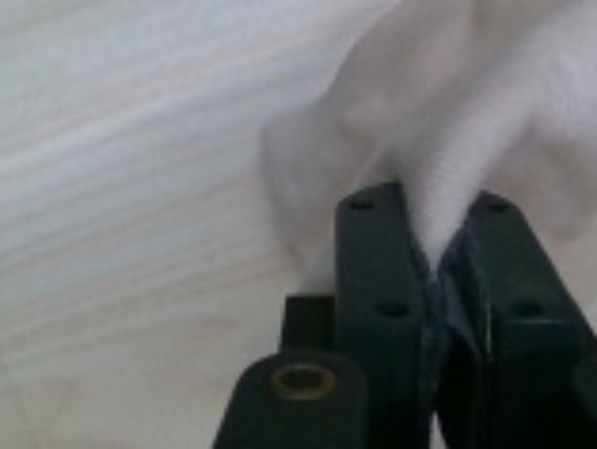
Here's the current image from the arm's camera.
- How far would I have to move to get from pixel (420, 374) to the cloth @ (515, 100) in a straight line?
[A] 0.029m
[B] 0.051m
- [B] 0.051m
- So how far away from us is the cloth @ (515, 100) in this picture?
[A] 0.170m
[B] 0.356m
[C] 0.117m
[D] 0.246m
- [C] 0.117m
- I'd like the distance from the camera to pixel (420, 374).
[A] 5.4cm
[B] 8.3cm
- [B] 8.3cm
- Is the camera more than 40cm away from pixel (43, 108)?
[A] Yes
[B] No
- [B] No
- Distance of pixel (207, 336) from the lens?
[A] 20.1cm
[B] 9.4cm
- [A] 20.1cm
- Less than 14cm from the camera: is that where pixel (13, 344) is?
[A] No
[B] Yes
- [A] No
